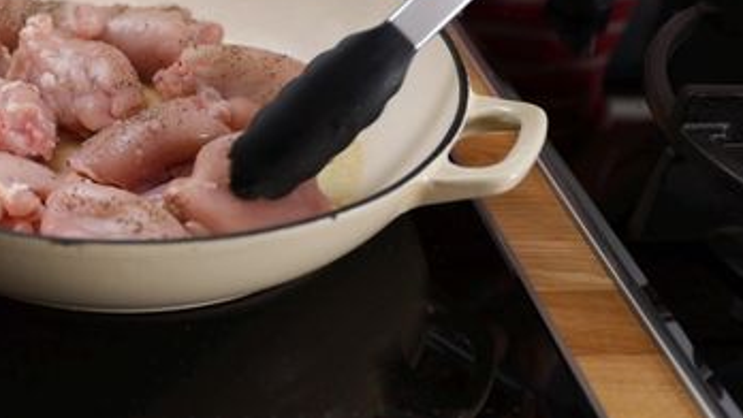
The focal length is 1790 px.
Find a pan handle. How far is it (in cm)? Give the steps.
Position in the image: (500, 171)
Edge pixels: (421, 201), (536, 107)
Size in pixels = √((536 - 421)² + (201 - 107)²) = 149 px
Real size ≈ 5.6 cm
Distance from the camera = focal length · real size / size in pixels = 1790 · 5.6 / 149 = 67.3 cm
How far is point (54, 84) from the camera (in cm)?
78.5
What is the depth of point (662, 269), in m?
0.711
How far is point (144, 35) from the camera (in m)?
0.818
